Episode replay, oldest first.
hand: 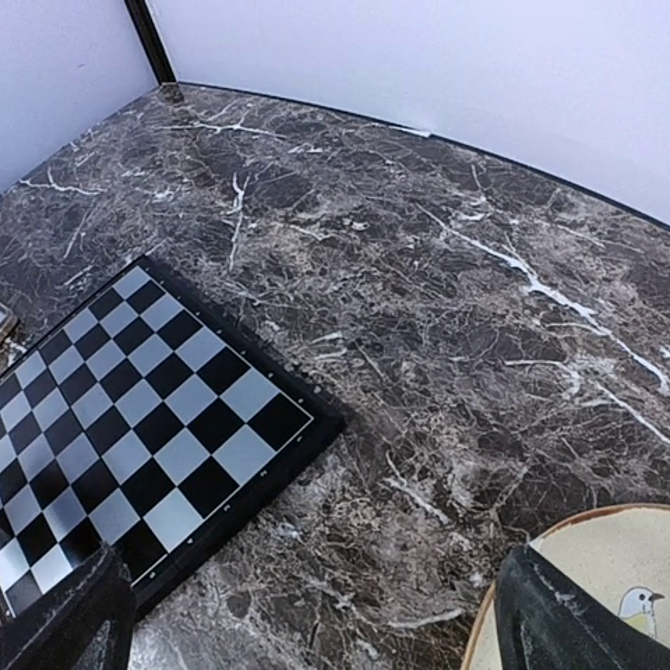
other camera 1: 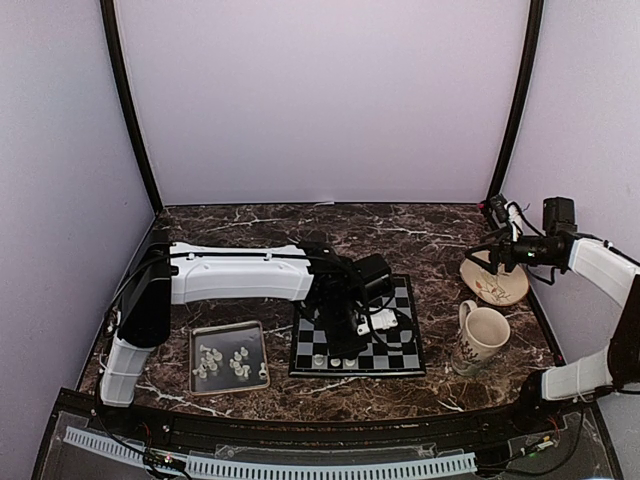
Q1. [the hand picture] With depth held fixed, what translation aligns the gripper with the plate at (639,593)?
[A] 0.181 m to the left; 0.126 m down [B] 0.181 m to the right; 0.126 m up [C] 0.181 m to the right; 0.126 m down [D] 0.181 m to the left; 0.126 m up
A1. C

